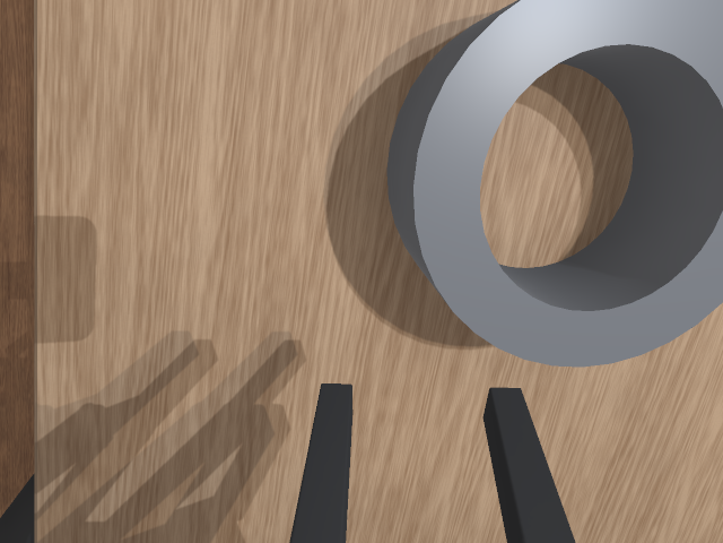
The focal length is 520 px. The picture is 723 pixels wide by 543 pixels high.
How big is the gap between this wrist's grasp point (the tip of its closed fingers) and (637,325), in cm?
9.3

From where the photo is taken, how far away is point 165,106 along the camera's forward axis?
175mm

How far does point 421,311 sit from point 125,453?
13.3cm

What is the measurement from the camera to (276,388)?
20.9 cm

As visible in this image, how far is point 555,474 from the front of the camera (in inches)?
9.30

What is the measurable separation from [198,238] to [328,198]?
4.9 cm

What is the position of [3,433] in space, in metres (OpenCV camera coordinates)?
(-0.753, 0.341, 1.091)

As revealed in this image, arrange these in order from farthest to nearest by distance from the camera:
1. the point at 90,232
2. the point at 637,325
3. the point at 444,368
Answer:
the point at 444,368 > the point at 90,232 > the point at 637,325

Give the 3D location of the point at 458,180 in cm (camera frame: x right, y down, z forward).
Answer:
(2.7, -2.5, 14.4)

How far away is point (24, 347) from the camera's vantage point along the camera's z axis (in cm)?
104.3

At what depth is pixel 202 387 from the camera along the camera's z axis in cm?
20.6

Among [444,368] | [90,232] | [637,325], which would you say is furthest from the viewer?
[444,368]

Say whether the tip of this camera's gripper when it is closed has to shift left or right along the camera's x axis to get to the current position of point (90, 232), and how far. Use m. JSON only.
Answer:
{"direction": "left", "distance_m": 0.108}

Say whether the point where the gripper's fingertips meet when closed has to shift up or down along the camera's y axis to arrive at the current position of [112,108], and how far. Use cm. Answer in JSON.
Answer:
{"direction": "up", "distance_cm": 8.2}

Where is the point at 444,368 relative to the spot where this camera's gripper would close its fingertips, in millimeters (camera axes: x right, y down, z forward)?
(22, 12, 105)

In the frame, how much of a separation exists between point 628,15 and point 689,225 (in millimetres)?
70

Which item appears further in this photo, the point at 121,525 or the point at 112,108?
the point at 121,525

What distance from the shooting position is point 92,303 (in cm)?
19.1

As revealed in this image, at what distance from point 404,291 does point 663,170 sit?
0.10 m

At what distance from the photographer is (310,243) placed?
194 mm

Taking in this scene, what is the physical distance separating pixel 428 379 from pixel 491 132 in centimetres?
11.1

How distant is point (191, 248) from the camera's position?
189 millimetres

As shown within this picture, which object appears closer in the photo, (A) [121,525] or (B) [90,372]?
(B) [90,372]

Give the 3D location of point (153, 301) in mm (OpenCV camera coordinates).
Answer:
(-78, 11, 194)

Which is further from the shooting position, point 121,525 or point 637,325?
point 121,525

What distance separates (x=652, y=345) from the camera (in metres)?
0.17

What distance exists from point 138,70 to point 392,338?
0.13 m
